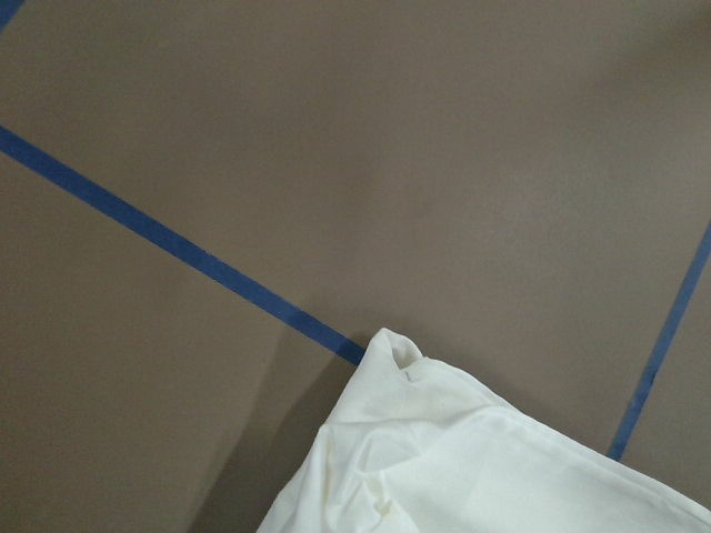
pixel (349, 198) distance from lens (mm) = 275
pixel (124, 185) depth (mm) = 249
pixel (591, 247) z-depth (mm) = 309
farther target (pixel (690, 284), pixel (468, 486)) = pixel (690, 284)
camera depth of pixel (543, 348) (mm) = 297
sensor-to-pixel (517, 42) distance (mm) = 304
